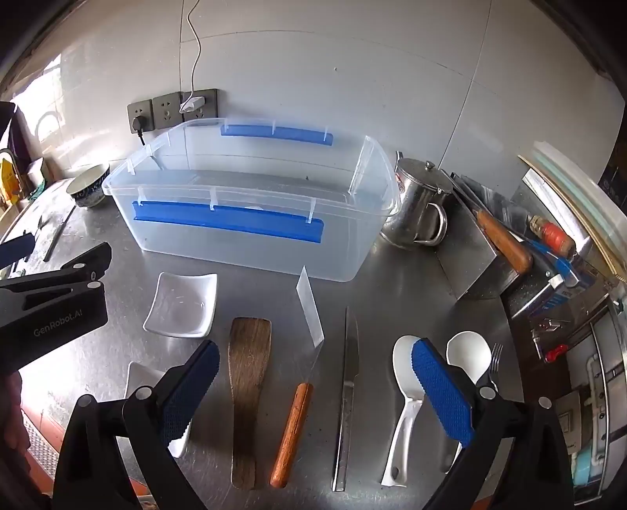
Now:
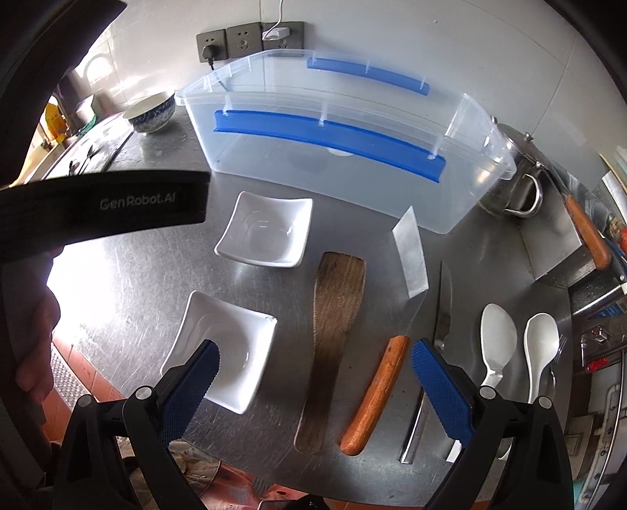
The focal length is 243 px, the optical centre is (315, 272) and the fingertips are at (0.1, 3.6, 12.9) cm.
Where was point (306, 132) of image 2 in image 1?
[203, 217]
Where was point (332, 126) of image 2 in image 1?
[223, 210]
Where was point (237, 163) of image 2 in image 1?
[160, 242]
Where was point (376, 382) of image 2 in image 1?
[288, 425]
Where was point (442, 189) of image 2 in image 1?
[327, 246]
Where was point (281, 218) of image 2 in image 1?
[194, 293]
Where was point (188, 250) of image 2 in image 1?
[126, 326]
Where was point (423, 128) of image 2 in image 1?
[299, 198]
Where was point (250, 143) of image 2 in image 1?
[165, 226]
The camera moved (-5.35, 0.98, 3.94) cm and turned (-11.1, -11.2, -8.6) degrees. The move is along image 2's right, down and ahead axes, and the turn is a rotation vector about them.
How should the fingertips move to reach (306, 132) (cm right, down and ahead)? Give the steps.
Same point in image 1: (203, 217)
Lens distortion: too large to triangulate
Depth ≈ 20.4 cm
Right of the camera ≈ -0.9 cm
Down from the camera ≈ -13.3 cm
From the fingertips = (right, down, depth) − fingertips = (-0.9, -13.3, 20.4) − (0.1, 3.6, 12.9) = (-1.0, -16.9, 7.5) cm
Between the fingers? no
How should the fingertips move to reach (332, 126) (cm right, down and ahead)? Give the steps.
Same point in image 1: (223, 210)
Lens distortion: too large to triangulate
Depth ≈ 19.1 cm
Right of the camera ≈ 1.6 cm
Down from the camera ≈ -13.2 cm
From the fingertips = (right, down, depth) − fingertips = (1.6, -13.2, 19.1) − (0.1, 3.6, 12.9) = (1.5, -16.8, 6.2) cm
Between the fingers? no
